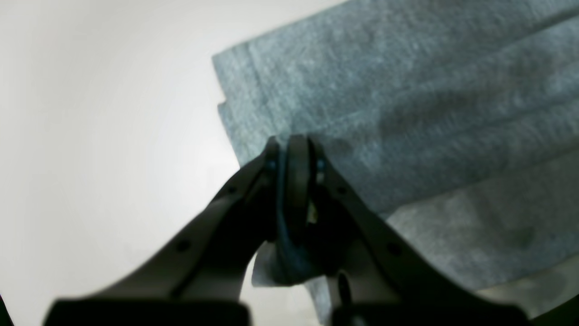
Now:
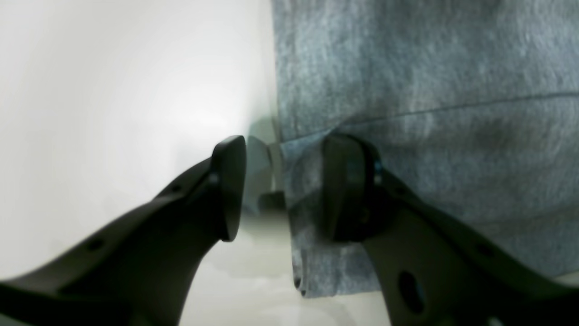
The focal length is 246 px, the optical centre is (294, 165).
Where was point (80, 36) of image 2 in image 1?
[160, 182]
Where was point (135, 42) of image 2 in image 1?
[189, 175]
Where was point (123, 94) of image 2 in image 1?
[190, 205]
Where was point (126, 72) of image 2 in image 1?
[188, 193]
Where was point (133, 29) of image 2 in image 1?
[185, 169]
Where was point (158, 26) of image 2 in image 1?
[198, 163]
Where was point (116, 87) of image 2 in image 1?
[185, 203]
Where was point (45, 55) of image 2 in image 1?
[146, 197]
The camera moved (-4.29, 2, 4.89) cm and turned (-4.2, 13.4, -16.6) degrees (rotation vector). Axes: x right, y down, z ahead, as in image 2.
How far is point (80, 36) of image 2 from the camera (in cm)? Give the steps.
Match in image 1: (160, 182)
Lens distortion: small
Without the rotation = (160, 182) rotated by (4.2, -13.4, 16.6) degrees = (76, 110)
Disparity in y = 110 - 36 = 74 px
Pixels from centre = 110 - 165 = -55 px
Depth = (focal length * move down - pixels from centre * move ahead) / disparity = (246 * 2 - (-55) * 4.89) / 74 = (492 - (-268.95)) / 74 = 760.95 / 74 = 10.3 cm
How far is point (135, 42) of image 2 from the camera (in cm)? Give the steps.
Match in image 1: (189, 175)
Lens distortion: small
Without the rotation = (189, 175) rotated by (4.2, -13.4, 16.6) degrees = (117, 113)
Disparity in y = 113 - 42 = 71 px
Pixels from centre = 113 - 165 = -52 px
Depth = (focal length * move down - pixels from centre * move ahead) / disparity = (246 * 2 - (-52) * 4.89) / 71 = (492 - (-254.28)) / 71 = 746.28 / 71 = 10.5 cm
